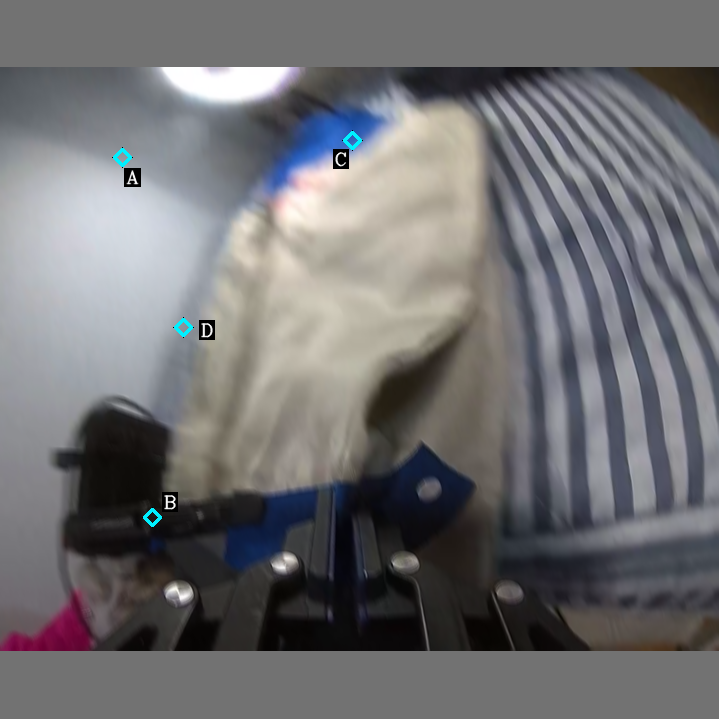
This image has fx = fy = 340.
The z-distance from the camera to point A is 73.1 cm.
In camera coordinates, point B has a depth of 15.2 cm.
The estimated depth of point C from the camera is 49.7 cm.
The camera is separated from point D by 73.0 cm.
